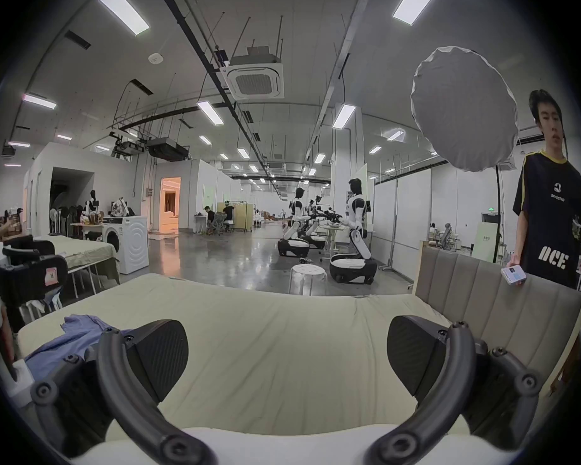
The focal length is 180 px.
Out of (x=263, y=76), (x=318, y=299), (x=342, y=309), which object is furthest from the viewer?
(x=263, y=76)

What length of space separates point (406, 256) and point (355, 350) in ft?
9.14

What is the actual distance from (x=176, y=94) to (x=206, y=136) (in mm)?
3686

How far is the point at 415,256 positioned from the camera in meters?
2.44

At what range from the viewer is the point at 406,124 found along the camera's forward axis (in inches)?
227.47

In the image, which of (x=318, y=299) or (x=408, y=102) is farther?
(x=408, y=102)

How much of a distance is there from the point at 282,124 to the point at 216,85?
486.6cm

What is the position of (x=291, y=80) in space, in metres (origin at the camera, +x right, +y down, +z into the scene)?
(0.063, -4.765, 4.324)

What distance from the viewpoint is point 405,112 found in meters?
4.93

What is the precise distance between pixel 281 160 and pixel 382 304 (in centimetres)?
888.9

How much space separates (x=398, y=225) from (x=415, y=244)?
63.2cm

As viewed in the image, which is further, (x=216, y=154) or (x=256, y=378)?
(x=216, y=154)

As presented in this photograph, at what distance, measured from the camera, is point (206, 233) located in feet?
21.98

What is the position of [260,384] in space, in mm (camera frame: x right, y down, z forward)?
(-83, 432, 387)

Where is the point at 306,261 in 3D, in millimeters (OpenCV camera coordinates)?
(322, 585, 3647)

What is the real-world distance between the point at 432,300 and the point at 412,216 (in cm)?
223.3

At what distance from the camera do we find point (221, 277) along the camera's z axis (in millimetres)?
2546

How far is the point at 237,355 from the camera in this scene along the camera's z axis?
0.50 metres

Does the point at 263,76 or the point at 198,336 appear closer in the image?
the point at 198,336

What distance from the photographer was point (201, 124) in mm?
6795

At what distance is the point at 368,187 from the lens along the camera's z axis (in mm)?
4390

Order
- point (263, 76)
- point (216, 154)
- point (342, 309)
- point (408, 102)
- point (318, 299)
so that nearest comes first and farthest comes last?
point (342, 309), point (318, 299), point (263, 76), point (408, 102), point (216, 154)

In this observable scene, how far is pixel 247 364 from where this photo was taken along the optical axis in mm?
463
